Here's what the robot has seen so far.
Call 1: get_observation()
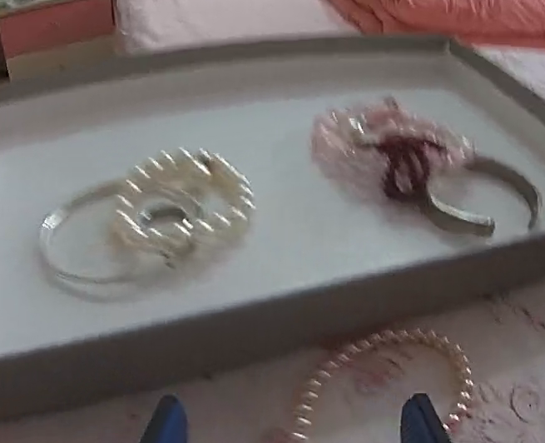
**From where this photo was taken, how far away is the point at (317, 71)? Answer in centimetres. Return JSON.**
{"value_cm": 33.2}

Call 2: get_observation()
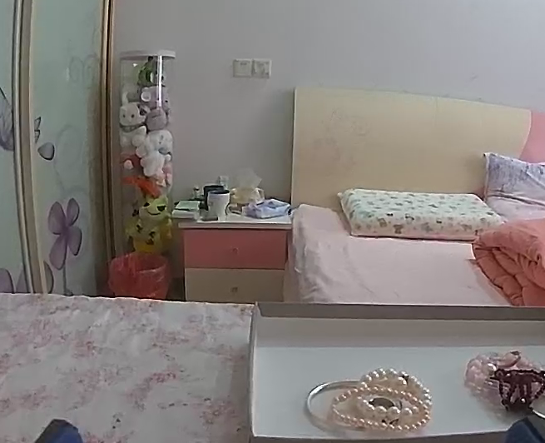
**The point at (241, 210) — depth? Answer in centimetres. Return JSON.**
{"value_cm": 225.0}

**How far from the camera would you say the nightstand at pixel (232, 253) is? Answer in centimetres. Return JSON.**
{"value_cm": 214.5}

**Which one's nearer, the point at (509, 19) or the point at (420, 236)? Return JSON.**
{"value": "point at (420, 236)"}

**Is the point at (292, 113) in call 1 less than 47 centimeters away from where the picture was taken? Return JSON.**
{"value": true}

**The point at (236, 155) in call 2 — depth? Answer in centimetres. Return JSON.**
{"value_cm": 242.1}

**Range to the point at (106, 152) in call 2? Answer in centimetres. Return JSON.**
{"value_cm": 237.4}

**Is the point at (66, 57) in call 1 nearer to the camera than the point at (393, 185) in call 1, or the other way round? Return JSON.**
{"value": "point at (393, 185) in call 1"}

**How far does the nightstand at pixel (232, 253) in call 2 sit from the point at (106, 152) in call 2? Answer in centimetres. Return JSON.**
{"value_cm": 82.1}

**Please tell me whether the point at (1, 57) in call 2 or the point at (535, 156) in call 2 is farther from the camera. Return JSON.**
{"value": "point at (535, 156) in call 2"}

